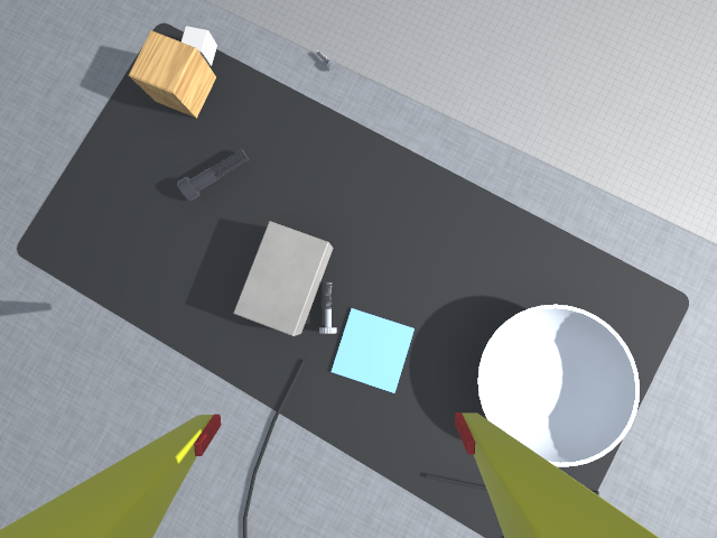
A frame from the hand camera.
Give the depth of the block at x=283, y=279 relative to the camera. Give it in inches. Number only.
12.0
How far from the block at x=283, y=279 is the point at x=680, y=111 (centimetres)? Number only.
155.7
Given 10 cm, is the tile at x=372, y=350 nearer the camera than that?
nope
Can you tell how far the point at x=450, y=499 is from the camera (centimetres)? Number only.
31.5
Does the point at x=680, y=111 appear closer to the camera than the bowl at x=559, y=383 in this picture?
nope
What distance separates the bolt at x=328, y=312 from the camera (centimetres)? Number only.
32.4
